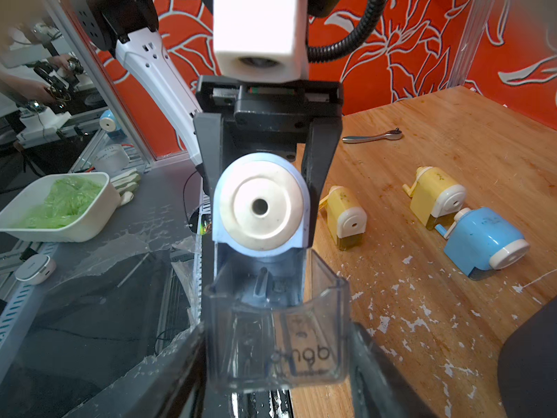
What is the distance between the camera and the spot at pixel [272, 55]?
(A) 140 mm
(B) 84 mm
(B) 84 mm
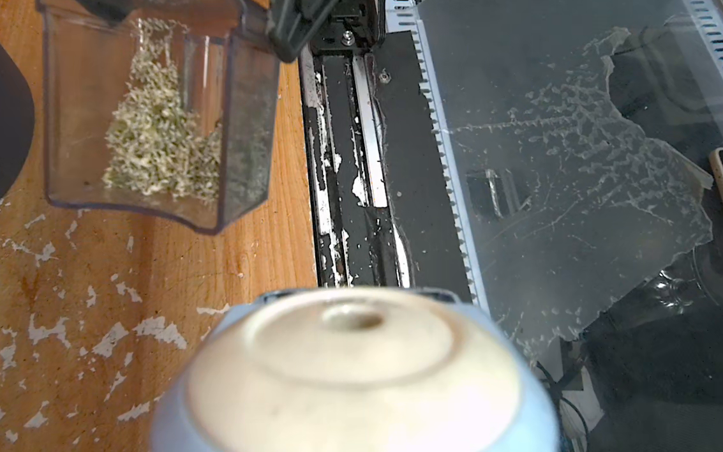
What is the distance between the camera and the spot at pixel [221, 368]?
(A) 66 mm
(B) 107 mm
(A) 66 mm
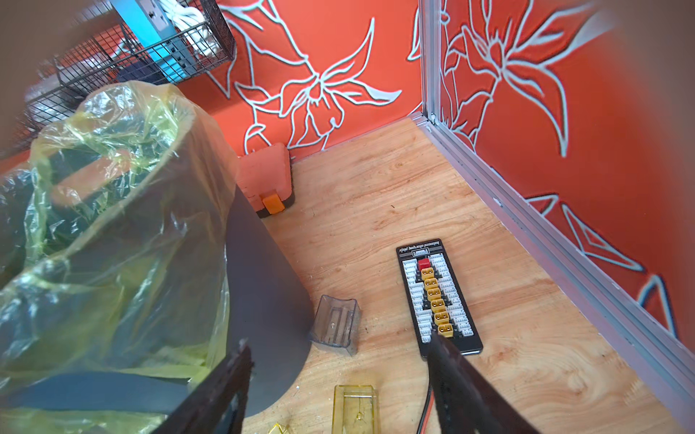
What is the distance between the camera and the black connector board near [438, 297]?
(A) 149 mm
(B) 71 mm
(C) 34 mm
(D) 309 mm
(D) 309 mm
